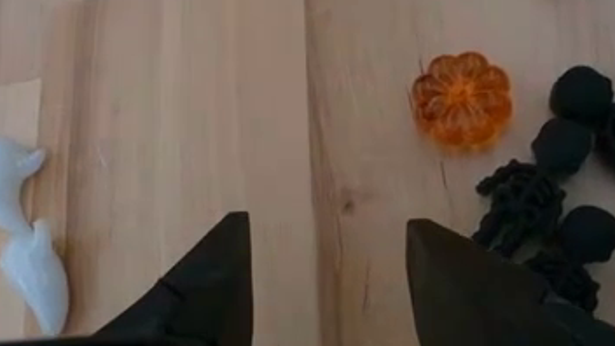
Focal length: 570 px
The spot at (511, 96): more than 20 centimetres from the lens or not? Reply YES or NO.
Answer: NO
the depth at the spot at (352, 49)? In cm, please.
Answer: Around 15.1 centimetres
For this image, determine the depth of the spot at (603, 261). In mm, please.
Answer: Around 116 millimetres
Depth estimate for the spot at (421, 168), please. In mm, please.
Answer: Around 139 millimetres
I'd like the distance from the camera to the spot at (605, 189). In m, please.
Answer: Around 0.125 metres
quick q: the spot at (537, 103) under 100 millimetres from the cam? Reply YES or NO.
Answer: NO
